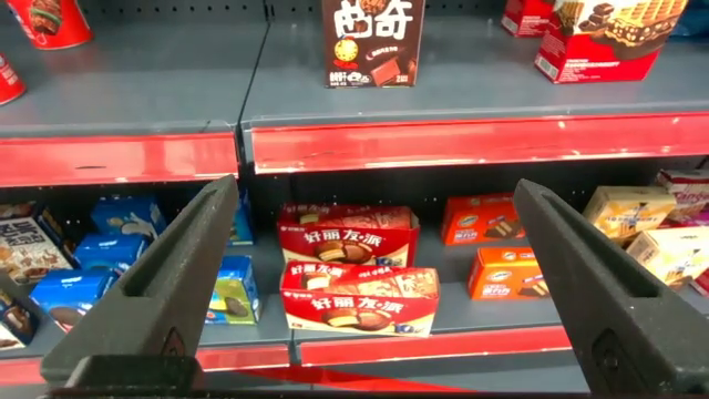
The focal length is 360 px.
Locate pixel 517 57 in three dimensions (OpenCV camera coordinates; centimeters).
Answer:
(19.7, -16.8, 42.8)

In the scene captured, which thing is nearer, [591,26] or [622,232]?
[591,26]

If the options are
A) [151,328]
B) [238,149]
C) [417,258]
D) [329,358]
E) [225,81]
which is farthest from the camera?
[417,258]

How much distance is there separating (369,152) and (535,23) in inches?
12.48

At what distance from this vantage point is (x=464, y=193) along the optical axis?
0.814 metres

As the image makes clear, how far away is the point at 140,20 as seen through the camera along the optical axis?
54.0cm

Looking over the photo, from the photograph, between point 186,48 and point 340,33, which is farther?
point 186,48

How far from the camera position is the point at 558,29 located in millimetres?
361

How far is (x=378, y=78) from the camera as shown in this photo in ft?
1.194

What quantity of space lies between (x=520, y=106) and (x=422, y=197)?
49.3cm

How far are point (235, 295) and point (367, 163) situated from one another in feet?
1.202

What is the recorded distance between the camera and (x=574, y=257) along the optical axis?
0.299 feet

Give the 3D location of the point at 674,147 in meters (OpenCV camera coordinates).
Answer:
(0.309, -0.049, 0.345)

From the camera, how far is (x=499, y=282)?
2.074ft

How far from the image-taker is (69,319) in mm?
561

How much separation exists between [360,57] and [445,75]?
10.1 cm

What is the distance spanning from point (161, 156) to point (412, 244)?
46.7cm

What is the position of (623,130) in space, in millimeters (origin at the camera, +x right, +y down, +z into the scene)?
(254, -64, 336)

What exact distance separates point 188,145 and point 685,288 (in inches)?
32.65

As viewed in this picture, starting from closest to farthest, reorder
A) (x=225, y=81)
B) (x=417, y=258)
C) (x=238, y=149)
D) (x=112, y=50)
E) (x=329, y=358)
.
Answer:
(x=238, y=149) → (x=225, y=81) → (x=112, y=50) → (x=329, y=358) → (x=417, y=258)

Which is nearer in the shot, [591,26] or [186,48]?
[591,26]

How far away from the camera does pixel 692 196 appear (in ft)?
2.237

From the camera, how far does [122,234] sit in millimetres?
630
